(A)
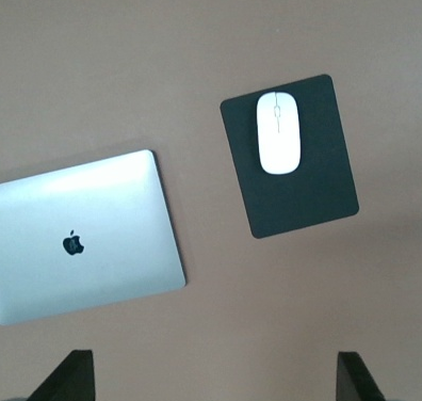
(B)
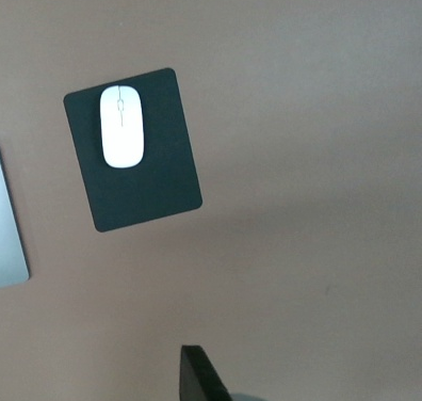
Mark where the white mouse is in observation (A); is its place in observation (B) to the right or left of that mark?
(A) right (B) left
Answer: (B) left
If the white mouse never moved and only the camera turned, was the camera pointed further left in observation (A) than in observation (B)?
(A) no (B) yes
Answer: (B) yes
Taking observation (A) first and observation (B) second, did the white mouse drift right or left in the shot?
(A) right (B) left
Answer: (B) left
